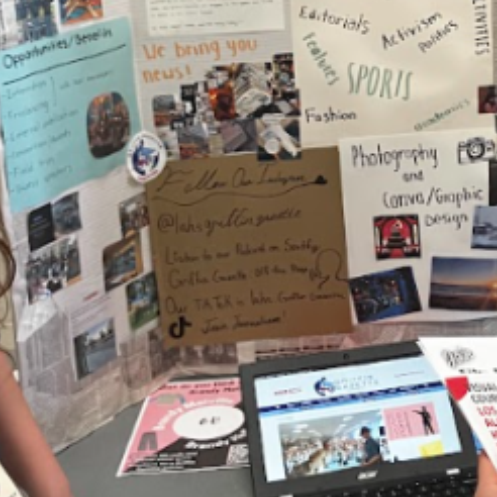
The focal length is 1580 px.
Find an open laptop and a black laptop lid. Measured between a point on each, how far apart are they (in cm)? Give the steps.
Open laptop: pixel (358, 467), depth: about 190.7 cm
Black laptop lid: pixel (350, 421), depth: about 197.6 cm
Offset in the image plane: about 4.3 cm
Depth offset = 197.6 - 190.7 = 6.9 cm
Straight-line distance = sqrt(offset in the image plane^2 + depth offset^2) = sqrt(4.3^2 + 6.9^2) = 8.1 cm
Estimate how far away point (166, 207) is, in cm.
218.9
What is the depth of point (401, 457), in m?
1.92
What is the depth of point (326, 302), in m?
2.24
